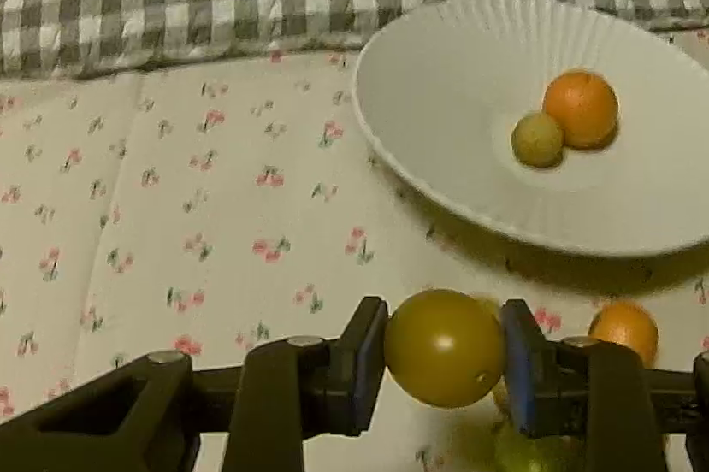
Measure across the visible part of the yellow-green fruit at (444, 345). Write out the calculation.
Real size: about 2.6 cm
Opposite edges: (444, 290), (444, 407)
Apparent size = 407 - 290 = 117 px
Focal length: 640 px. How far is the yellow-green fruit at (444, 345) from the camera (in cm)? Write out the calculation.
Depth = focal length * real size / apparent size = 640 * 2.6 / 117 = 14.2 cm
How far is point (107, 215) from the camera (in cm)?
28.3
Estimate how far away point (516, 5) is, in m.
0.38
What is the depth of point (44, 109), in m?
0.34
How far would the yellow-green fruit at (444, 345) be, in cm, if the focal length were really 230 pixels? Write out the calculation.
Depth = focal length * real size / apparent size = 230 * 2.6 / 117 = 5.1 cm
